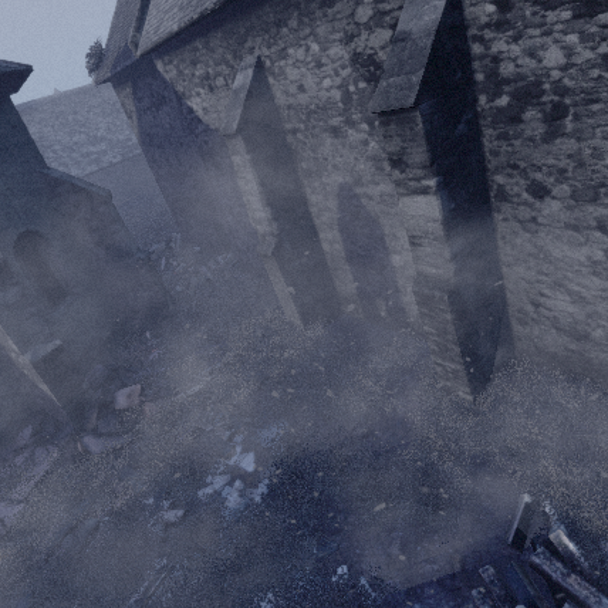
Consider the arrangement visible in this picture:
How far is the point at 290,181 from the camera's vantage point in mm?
9127

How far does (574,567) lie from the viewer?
4.91 meters

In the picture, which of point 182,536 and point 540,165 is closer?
point 540,165

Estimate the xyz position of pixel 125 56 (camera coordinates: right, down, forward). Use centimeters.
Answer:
(-538, -753, 1306)

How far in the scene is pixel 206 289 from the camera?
13.7 meters

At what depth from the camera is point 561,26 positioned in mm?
4236

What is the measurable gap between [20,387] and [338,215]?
7.45 metres

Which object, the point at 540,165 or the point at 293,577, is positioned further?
the point at 293,577

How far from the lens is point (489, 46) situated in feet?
16.0

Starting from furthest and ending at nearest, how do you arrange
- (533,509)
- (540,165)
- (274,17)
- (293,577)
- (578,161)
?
1. (274,17)
2. (293,577)
3. (533,509)
4. (540,165)
5. (578,161)

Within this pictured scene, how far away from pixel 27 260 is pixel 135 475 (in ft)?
17.9

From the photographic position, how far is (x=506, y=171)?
562 centimetres

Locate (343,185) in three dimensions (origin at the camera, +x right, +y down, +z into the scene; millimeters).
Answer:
(739, -2251, 8263)

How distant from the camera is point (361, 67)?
21.0 ft

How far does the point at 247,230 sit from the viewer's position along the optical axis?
40.9 feet

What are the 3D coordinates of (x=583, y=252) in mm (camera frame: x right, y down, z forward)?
(3453, -663, 5474)

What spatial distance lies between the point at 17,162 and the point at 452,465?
10.7m

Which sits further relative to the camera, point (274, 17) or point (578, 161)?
point (274, 17)

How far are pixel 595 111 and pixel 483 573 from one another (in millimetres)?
5060

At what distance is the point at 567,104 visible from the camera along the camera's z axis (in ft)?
15.2

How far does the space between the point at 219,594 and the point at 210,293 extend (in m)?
8.67

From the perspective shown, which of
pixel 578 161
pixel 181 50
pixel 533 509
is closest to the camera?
pixel 578 161

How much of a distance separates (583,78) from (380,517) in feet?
18.2
